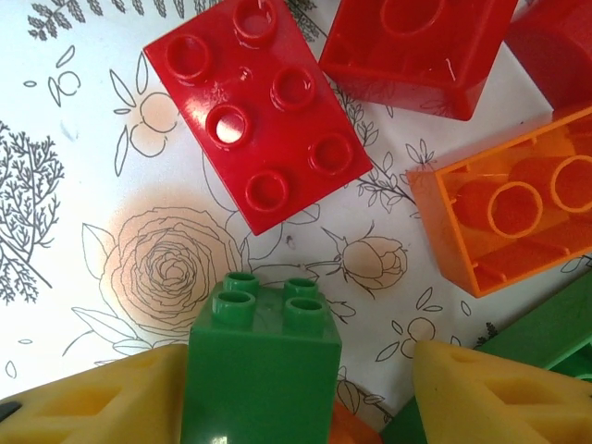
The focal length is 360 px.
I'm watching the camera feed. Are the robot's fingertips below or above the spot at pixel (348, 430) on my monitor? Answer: The robot's fingertips appear above the spot at pixel (348, 430) in the frame.
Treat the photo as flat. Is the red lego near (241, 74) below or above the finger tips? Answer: The red lego near (241, 74) appears above the finger tips in the photo.
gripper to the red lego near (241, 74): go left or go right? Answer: I'm going with left.
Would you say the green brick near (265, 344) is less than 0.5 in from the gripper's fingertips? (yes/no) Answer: No
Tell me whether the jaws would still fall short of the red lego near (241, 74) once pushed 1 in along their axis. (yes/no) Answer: No
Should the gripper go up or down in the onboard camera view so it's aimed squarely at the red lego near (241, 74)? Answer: The answer is up.
